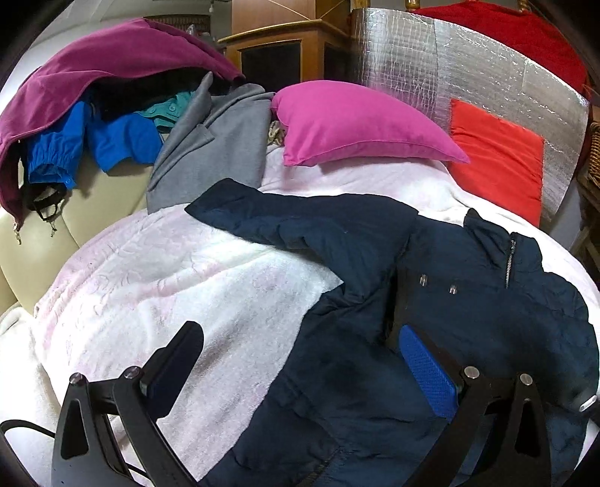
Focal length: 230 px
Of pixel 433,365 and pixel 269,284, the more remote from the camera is pixel 269,284.
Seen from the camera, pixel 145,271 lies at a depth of 281 mm.
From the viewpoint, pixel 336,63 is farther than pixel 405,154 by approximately 228 mm.
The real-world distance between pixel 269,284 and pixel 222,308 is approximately 61 mm.
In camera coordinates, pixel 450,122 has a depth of 571 mm.
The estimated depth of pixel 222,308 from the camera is 236 mm.
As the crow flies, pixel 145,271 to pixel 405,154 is 508 mm.
